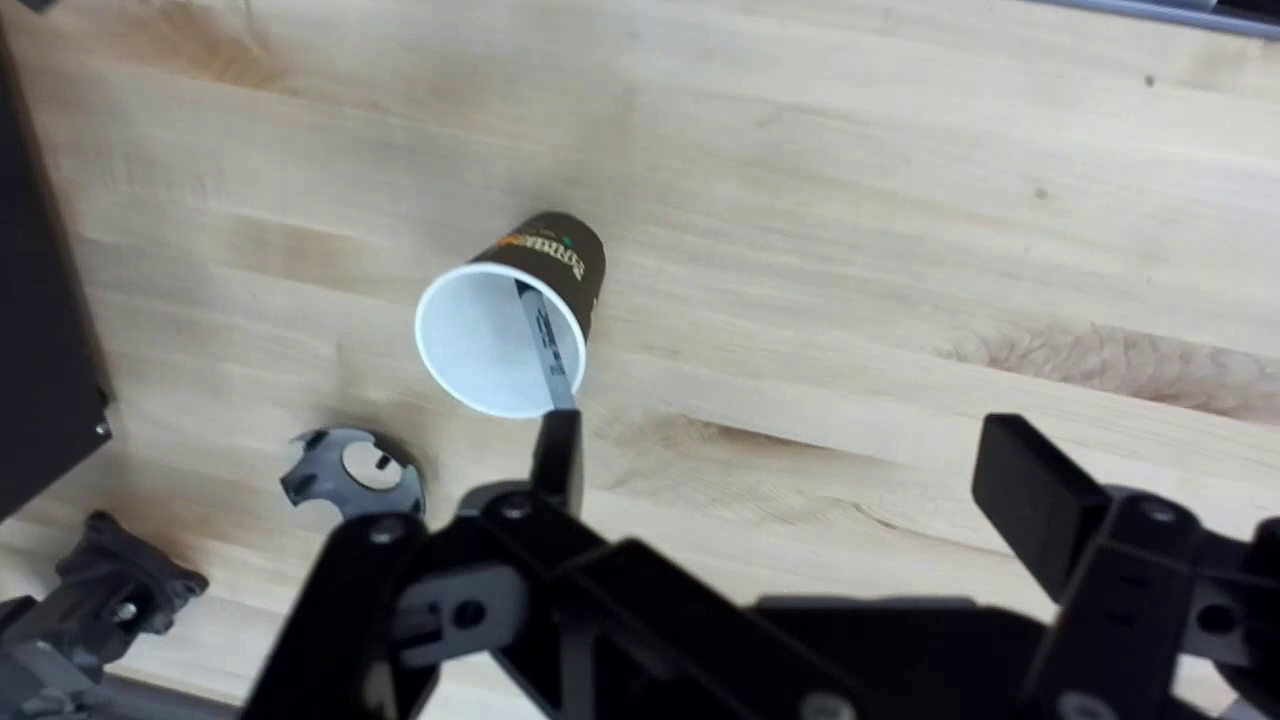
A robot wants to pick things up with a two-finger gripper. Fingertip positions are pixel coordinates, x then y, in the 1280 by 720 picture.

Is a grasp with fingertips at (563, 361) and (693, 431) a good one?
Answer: No

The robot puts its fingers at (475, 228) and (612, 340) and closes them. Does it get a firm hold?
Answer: Yes

